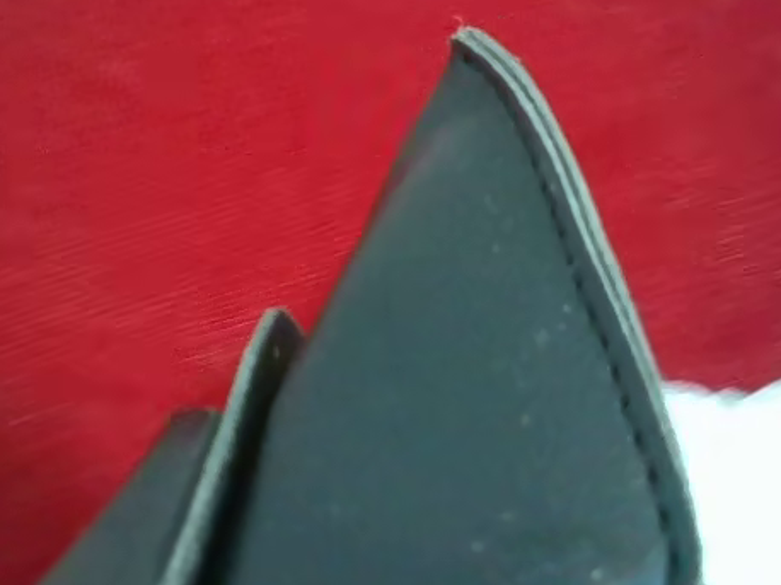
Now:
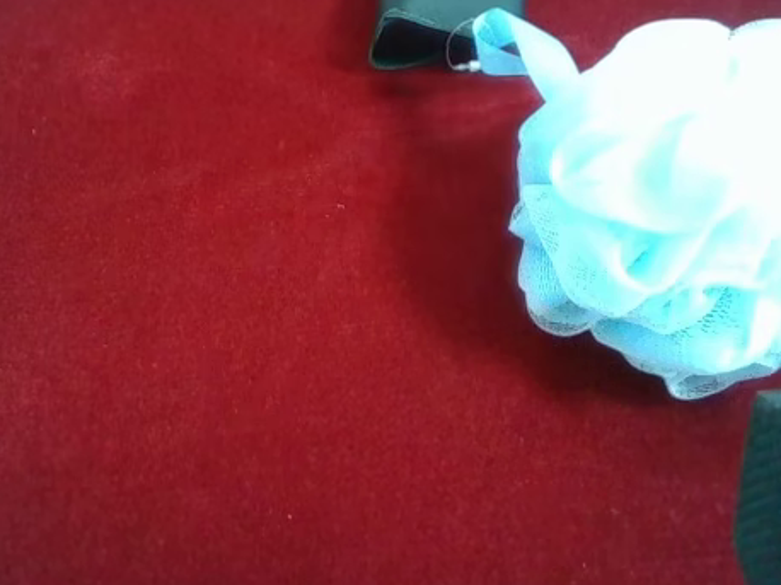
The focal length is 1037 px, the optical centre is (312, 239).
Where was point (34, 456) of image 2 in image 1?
out of view
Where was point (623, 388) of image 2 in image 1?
out of view
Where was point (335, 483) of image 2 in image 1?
out of view
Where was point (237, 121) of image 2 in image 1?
[99, 456]
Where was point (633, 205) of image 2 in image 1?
out of view
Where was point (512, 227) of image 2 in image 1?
out of view
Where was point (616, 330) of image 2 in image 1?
out of view
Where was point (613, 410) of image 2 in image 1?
out of view
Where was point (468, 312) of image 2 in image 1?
out of view
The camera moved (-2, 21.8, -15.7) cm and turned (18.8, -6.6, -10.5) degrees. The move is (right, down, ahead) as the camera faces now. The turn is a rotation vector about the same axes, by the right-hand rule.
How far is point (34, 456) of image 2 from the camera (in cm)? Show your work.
In image 1: out of view, so can't triangulate
Depth by eye ≈ 37.8 cm
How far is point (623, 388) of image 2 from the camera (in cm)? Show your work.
In image 1: out of view, so can't triangulate
Depth by eye ≈ 39.4 cm
